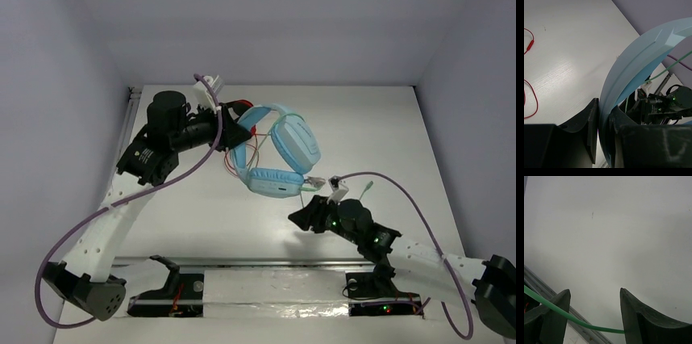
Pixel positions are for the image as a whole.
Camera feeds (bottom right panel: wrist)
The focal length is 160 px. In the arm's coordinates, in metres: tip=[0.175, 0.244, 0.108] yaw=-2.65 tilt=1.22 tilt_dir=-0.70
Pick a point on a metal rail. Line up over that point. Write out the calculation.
Metal rail: at (592, 336)
Where the gripper would land: (643, 294)
Offset right in the image ≈ -0.105 m
Offset up in the image ≈ -0.069 m
Image right, in the arm's axes = (cos(yaw), sin(yaw)) = (cos(-2.65), sin(-2.65)) = (-0.882, -0.472)
Image up, in the arm's axes = (-sin(yaw), cos(yaw)) = (0.472, -0.882)
Move = offset right × image right + offset up × image up = -0.105 × (-0.882, -0.472) + (-0.069) × (0.472, -0.882) = (0.060, 0.110) m
New position = tip + move = (0.175, 0.244) + (0.060, 0.110) = (0.235, 0.354) m
Distance to move = √(0.060² + 0.110²) = 0.125 m
Lined up to begin with (within 0.02 m)? 0.125 ≥ 0.02, so no
